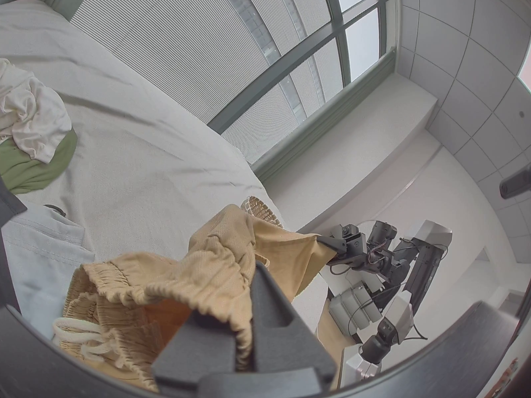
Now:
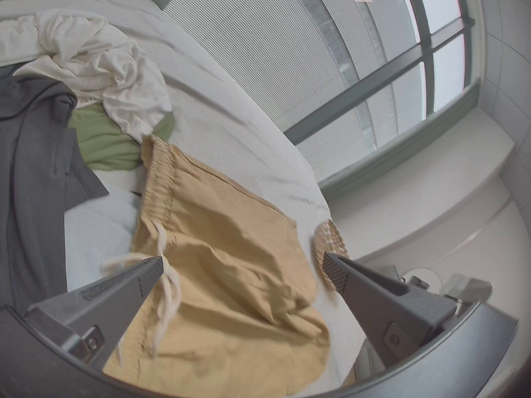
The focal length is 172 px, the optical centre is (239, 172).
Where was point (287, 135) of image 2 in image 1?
[212, 122]
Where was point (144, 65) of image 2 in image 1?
[41, 95]
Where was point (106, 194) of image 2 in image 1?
[26, 209]
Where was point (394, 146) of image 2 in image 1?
[315, 119]
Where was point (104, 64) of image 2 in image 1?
[9, 105]
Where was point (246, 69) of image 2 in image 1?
[159, 67]
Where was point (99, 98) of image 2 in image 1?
[10, 134]
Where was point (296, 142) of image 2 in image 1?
[220, 130]
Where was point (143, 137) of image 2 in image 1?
[49, 158]
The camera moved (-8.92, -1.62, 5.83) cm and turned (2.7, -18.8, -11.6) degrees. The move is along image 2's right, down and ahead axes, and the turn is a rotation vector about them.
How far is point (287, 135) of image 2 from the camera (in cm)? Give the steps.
Match in image 1: (212, 122)
Lens distortion: small
Corrected for the turn = (212, 122) rotated by (-2.7, 18.8, 11.6) degrees = (278, 132)
Shift in x = 278 − 287 = -9 px, too small to triangulate
Depth by eye ≈ 146.9 cm
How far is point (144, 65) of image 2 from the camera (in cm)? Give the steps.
Match in image 1: (41, 95)
Lens distortion: too large to triangulate
Depth by eye ≈ 22.3 cm
